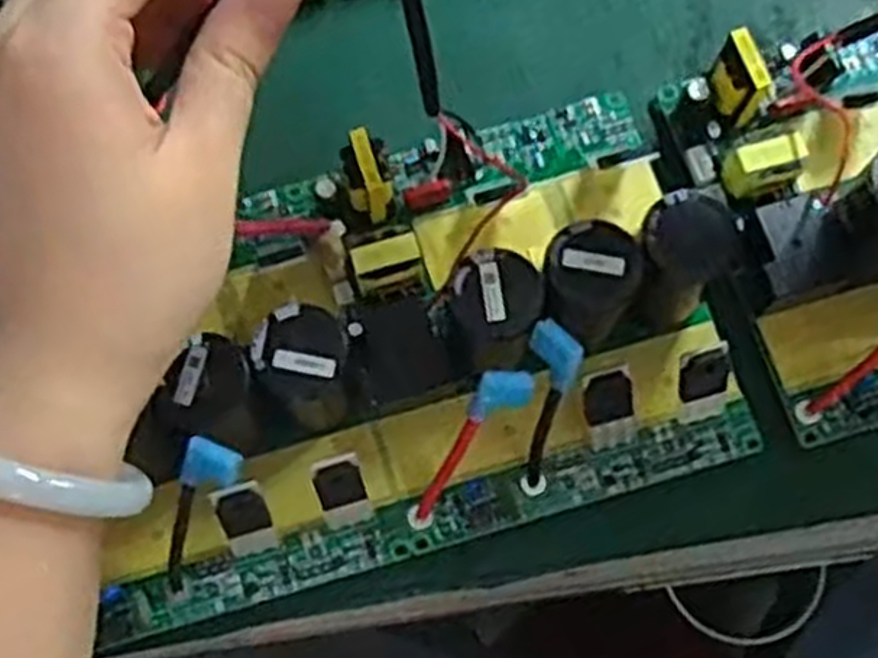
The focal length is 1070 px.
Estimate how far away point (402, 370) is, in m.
0.319
